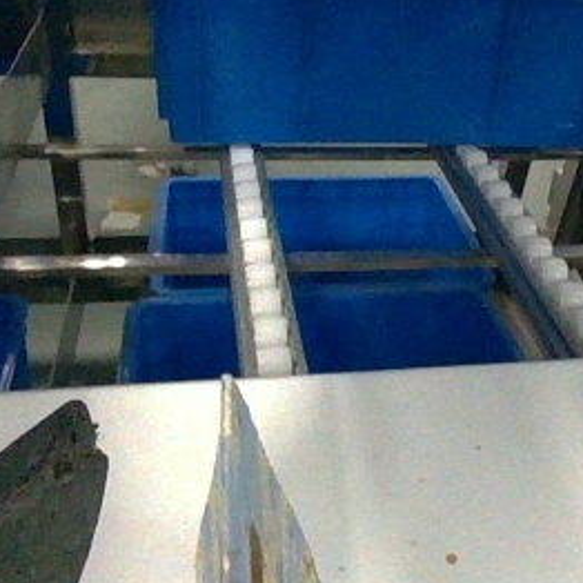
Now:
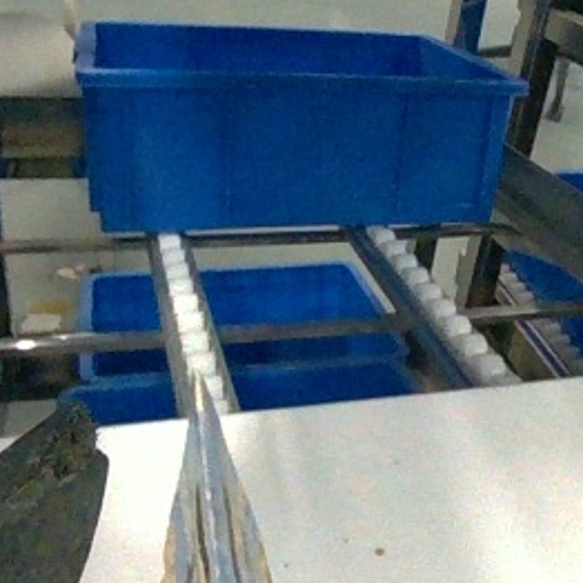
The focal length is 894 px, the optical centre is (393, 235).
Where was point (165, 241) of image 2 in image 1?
[237, 155]
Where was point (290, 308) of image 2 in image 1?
[371, 223]
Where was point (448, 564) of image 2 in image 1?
[532, 579]
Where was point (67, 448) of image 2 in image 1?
on the gripper
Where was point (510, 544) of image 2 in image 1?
out of view
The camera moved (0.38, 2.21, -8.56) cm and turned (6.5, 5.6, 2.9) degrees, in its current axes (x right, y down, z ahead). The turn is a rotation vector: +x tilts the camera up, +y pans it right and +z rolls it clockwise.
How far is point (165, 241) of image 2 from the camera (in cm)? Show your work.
Match in image 1: (237, 155)
Lens distortion: small
With the camera's turn undone = (237, 155) rotated by (-6.5, -5.6, -2.9) degrees = (144, 266)
Disparity in y = 266 − 241 = 25 px
Pixels from centre = 266 − 235 = 31 px
Depth = (focal length × move down − pixels from centre × move ahead) ÷ disparity = (894 × 2.21 − 31 × (-8.56)) ÷ 25 = (1975.74 − (-265.36)) ÷ 25 = 2241.1 ÷ 25 = 89.6 cm
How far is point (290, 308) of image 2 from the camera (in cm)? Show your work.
Match in image 1: (371, 223)
Lens distortion: small
With the camera's turn undone = (371, 223) rotated by (-6.5, -5.6, -2.9) degrees = (285, 328)
Disparity in y = 328 − 308 = 20 px
Pixels from centre = 328 − 235 = 93 px
Depth = (focal length × move down − pixels from centre × move ahead) ÷ disparity = (894 × 2.21 − 93 × (-8.56)) ÷ 20 = (1975.74 − (-796.08)) ÷ 20 = 2771.82 ÷ 20 = 138.6 cm
